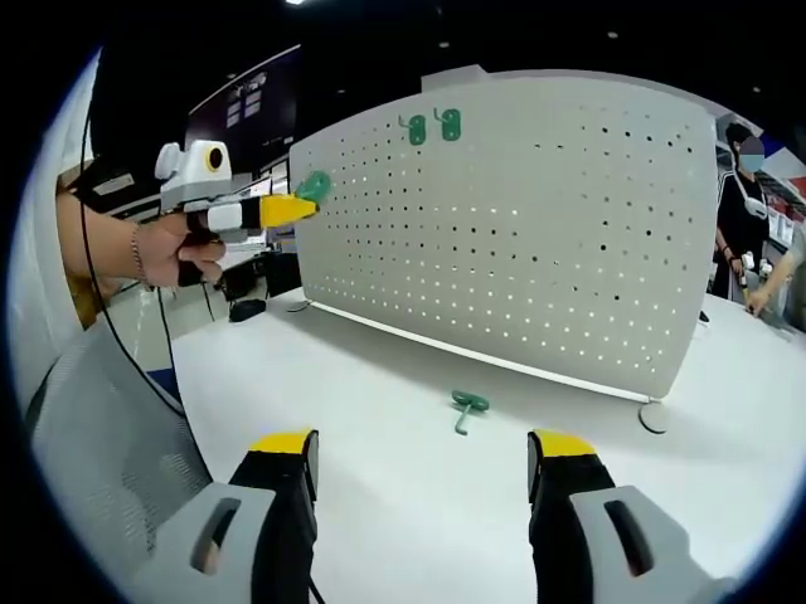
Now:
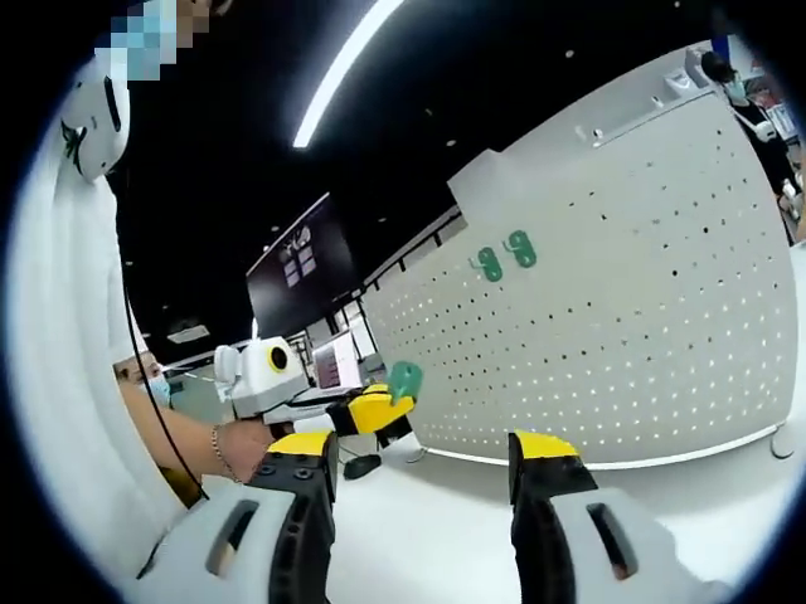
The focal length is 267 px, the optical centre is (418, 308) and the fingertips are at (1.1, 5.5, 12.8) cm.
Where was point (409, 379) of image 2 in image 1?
[318, 187]
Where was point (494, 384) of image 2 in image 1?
[385, 241]
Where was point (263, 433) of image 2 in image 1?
[181, 223]
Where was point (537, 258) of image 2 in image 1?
[461, 135]
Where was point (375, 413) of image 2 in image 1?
[279, 210]
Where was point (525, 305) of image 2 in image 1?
[436, 172]
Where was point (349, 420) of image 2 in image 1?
[256, 213]
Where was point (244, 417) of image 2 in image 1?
[169, 211]
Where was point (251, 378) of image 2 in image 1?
[186, 171]
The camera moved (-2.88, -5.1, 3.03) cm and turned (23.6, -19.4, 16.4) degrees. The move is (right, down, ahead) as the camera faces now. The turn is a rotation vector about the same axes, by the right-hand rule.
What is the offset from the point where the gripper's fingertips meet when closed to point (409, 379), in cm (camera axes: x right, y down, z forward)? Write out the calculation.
Same point in image 1: (318, 187)
Lens distortion: too large to triangulate
Depth by eye ≈ 19.9 cm
Right of the camera = (x - centre x) · depth / focal length = (409 - 418) · 19.9 / 267 = -0.7 cm
Down from the camera = (y - centre y) · depth / focal length = (379 - 308) · 19.9 / 267 = 5.3 cm
Offset = (right, down, depth) - fingertips = (-0.7, 5.3, 19.9) - (1.1, 5.5, 12.8) = (-1.8, -0.2, 7.1) cm
Between the fingers? no
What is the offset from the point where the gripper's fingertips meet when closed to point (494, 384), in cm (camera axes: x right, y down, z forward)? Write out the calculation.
Same point in image 1: (385, 241)
Lens distortion: too large to triangulate
Depth by eye ≈ 36.8 cm
Right of the camera ≈ 11.1 cm
Down from the camera ≈ 11.1 cm
Offset = (right, down, depth) - fingertips = (11.1, 11.1, 36.8) - (1.1, 5.5, 12.8) = (10.0, 5.6, 24.0) cm
Between the fingers? no
